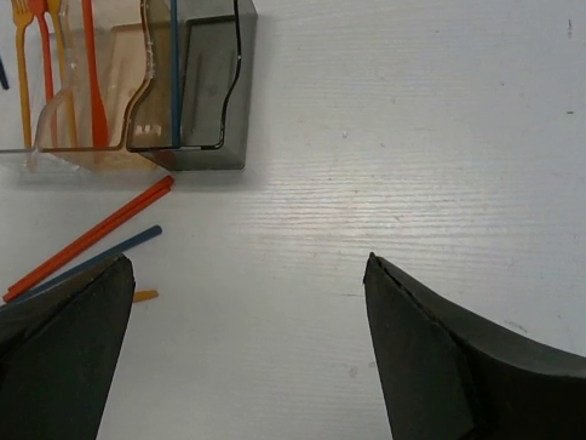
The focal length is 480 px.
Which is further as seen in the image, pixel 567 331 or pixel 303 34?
pixel 303 34

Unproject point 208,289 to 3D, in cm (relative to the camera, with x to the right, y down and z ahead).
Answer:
(-6.9, 5.6, 38.6)

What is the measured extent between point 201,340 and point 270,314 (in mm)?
61

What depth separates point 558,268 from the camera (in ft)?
1.099

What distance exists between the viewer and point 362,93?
1.289ft

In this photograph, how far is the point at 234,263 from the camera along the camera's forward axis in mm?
386

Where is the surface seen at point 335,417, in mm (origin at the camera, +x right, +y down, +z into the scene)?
(31, 143, 345)

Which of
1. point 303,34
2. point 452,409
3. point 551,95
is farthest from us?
point 303,34

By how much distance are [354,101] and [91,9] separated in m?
0.243

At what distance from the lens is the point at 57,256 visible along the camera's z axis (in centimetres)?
42.2

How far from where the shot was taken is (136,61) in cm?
44.7

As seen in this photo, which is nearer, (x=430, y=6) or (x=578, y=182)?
(x=578, y=182)

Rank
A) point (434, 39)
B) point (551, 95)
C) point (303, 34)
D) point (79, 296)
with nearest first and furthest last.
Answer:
point (79, 296), point (551, 95), point (434, 39), point (303, 34)

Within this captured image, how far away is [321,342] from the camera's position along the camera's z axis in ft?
1.175

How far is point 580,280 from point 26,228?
46.4cm

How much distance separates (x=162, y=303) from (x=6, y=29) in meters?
0.300

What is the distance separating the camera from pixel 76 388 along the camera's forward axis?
0.339ft

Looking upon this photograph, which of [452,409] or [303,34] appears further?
[303,34]

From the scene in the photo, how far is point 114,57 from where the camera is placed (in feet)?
1.489

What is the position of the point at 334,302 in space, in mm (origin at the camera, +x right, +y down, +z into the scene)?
(31, 62, 362)

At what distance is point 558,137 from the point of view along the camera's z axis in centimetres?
35.3

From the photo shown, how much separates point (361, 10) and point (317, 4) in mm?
40

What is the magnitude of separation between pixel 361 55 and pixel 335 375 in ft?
0.848
